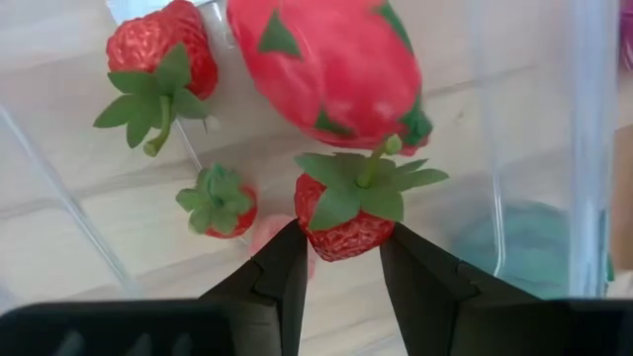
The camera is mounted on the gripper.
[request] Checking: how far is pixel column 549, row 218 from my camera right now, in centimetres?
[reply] roughly 18.2 cm
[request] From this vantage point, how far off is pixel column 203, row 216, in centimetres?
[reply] roughly 12.3 cm
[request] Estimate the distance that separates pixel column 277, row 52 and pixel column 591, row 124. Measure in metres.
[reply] roughly 0.175 m
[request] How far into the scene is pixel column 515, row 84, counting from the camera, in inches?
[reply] roughly 6.0 in
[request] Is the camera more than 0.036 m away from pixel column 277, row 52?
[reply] yep
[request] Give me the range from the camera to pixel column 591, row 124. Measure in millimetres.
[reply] roughly 168 mm
